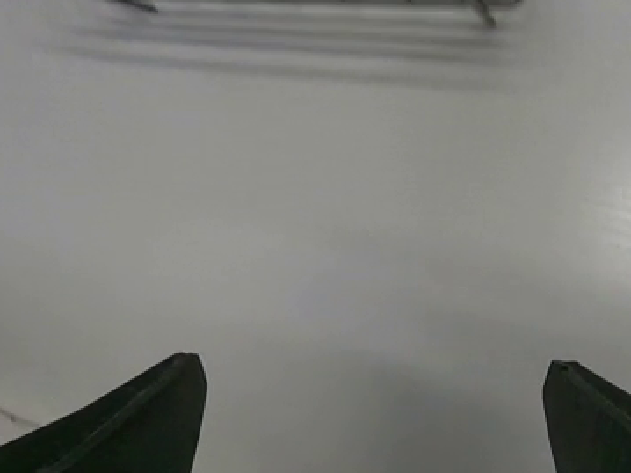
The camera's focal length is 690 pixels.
Query: What's the camera depth reading for the spot at (x=368, y=104)?
Result: 31 centimeters from the camera.
Query: What's the camera depth reading for the spot at (x=607, y=438)?
Result: 10 centimeters from the camera.
Query: What's the camera depth reading for the spot at (x=501, y=345)?
Result: 27 centimeters from the camera.
Query: What's the camera depth reading for the spot at (x=614, y=463)?
Result: 10 centimeters from the camera.
Query: What's the camera depth reading for the spot at (x=194, y=287)?
Result: 34 centimeters from the camera.
Query: What's the camera depth reading for the spot at (x=450, y=222)?
Result: 29 centimeters from the camera.
Query: How far off is the spot at (x=422, y=368) from whoever took this picture?
Result: Looks like 29 centimeters.
